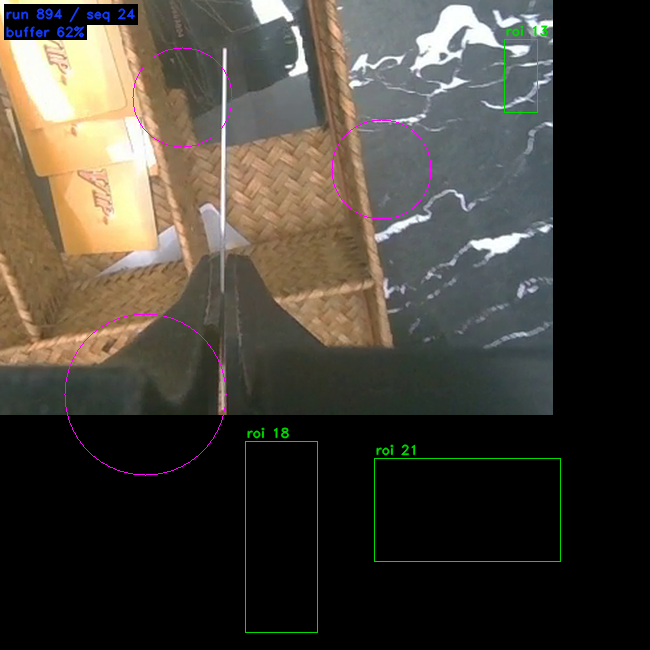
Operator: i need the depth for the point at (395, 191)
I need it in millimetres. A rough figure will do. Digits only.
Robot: 325
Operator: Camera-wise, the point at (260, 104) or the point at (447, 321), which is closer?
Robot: point at (260, 104)
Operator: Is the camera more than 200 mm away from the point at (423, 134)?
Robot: Yep
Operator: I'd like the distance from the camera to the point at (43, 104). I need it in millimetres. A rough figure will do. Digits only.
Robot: 280
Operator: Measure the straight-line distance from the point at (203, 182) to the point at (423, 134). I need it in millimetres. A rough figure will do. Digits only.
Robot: 120
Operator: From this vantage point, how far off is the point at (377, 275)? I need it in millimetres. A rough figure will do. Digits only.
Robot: 272
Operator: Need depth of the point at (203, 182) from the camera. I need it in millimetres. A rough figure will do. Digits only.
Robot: 310
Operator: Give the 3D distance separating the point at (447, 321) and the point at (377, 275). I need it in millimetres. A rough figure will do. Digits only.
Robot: 116
